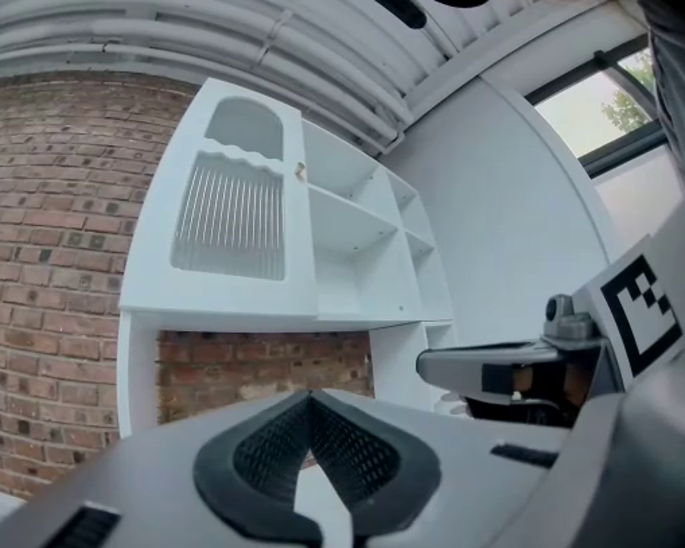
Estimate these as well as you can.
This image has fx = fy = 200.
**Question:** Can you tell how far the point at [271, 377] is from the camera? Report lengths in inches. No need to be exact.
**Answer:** 22

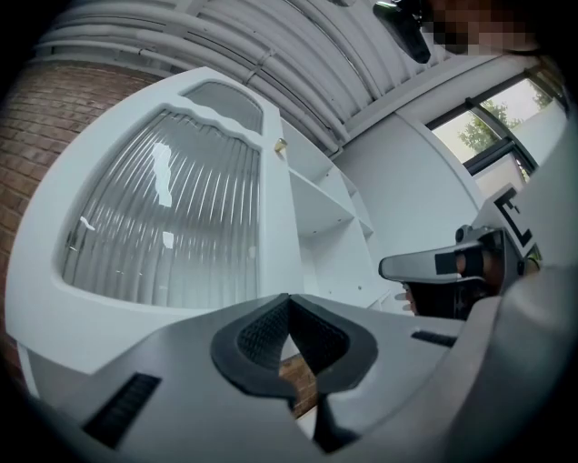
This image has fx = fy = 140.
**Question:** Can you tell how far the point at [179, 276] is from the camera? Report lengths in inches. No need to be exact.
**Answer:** 4

